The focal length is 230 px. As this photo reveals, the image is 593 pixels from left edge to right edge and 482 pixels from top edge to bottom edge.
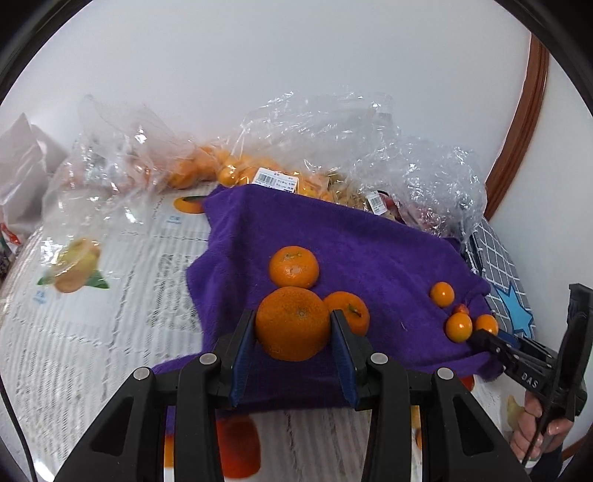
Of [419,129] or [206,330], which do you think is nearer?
[206,330]

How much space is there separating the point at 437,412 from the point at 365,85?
44.7 cm

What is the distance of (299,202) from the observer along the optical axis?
0.259 m

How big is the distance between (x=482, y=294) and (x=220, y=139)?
0.442 meters

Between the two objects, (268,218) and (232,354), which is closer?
(232,354)

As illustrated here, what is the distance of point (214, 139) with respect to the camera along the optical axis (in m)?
0.294

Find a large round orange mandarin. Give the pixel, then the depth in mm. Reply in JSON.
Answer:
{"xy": [293, 323], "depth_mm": 102}

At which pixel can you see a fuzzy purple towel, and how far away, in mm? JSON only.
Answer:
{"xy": [371, 252], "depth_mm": 279}

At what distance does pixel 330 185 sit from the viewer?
331 millimetres

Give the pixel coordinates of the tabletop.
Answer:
(93,334)

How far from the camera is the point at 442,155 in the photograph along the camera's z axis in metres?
0.269

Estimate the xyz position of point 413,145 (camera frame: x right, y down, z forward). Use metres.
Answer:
(0.202, -0.188, 0.311)

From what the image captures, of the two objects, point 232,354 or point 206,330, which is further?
point 206,330

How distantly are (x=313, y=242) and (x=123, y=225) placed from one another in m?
0.213

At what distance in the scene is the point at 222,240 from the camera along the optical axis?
174mm

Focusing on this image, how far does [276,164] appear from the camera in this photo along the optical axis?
307 millimetres

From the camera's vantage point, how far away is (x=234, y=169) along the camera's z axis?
28.8 centimetres

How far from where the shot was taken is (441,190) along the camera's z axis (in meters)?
0.325

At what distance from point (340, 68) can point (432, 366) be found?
0.430 metres

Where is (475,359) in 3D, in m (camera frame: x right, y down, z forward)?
(0.179, 0.100, 0.152)
